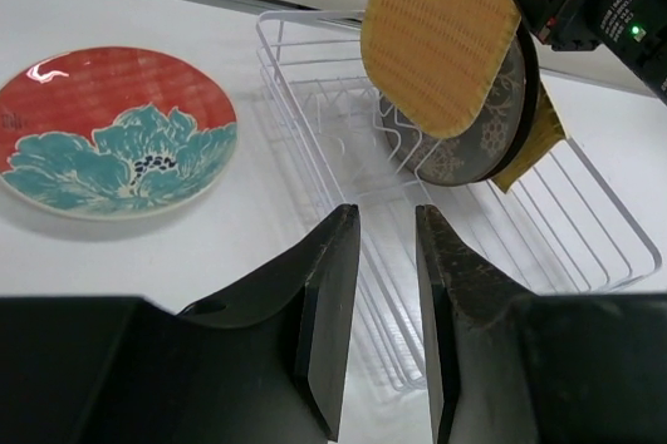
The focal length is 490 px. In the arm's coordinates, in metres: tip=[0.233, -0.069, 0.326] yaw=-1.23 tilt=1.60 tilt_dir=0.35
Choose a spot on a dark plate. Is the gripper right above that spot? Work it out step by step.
Dark plate: pixel (471, 157)
Where the gripper would land: (255, 431)
Gap right in the picture ~ 0.160 m
Gap up in the picture ~ 0.246 m
Picture right, in the arm's axes = (cos(yaw), sin(yaw)) = (cos(-1.23), sin(-1.23)) = (0.334, -0.942)
Picture up, in the arm's axes = (-sin(yaw), cos(yaw)) = (0.942, 0.334)
Move = gap right * picture right + gap up * picture up = 0.160 * (0.334, -0.942) + 0.246 * (0.942, 0.334) = (0.285, -0.069) m
Target = tip + move = (0.233, -0.069) + (0.285, -0.069) = (0.518, -0.138) m
Distance to move = sqrt(0.285**2 + (-0.069)**2) = 0.293 m
Lined up (within 0.02 m)? 0.293 >= 0.02, so no
